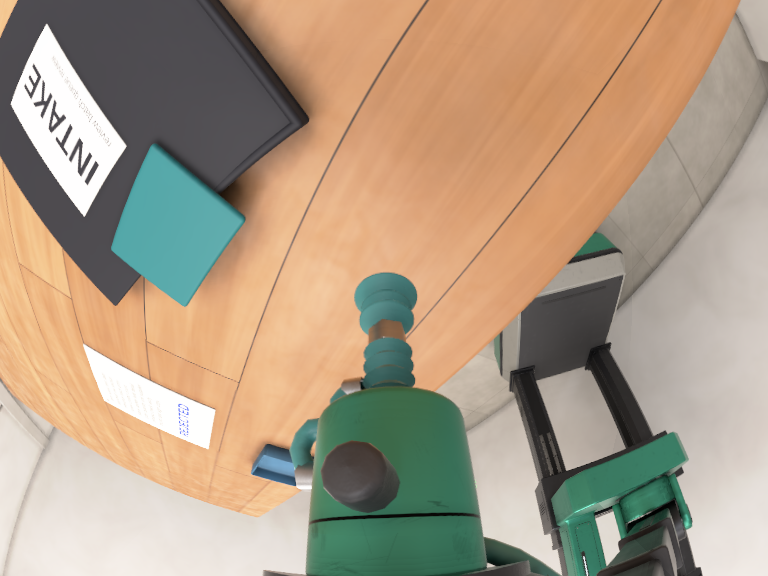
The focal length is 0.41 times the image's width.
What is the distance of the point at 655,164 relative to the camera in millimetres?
822

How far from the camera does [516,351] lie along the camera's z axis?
1.04 metres

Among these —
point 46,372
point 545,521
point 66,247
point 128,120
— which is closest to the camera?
point 128,120

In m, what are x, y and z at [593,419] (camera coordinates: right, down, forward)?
(0.960, 0.603, 1.143)

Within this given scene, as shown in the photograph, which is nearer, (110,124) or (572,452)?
(110,124)

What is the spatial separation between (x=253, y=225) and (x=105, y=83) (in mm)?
150

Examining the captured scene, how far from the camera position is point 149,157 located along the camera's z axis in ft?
0.47

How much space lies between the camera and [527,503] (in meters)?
1.22

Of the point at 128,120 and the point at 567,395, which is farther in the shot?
the point at 567,395

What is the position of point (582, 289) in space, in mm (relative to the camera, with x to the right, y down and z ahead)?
(627, 5, 864)

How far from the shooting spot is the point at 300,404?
0.34 meters

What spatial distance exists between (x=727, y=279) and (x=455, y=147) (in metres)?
1.46

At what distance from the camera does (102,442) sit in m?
0.57

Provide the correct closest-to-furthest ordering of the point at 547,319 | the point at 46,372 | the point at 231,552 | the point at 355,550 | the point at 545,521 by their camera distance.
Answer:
the point at 355,550, the point at 46,372, the point at 545,521, the point at 547,319, the point at 231,552

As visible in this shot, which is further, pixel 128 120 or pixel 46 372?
pixel 46 372

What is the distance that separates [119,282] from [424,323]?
0.27 meters

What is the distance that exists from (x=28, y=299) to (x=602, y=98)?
0.68m

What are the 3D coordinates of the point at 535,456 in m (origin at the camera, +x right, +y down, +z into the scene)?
(0.503, 0.559, 0.865)

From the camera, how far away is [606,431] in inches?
41.40

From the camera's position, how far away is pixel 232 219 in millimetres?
171

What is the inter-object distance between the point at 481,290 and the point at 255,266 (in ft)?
0.58

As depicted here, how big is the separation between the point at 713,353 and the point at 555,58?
1.36 metres

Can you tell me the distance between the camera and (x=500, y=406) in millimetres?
1721
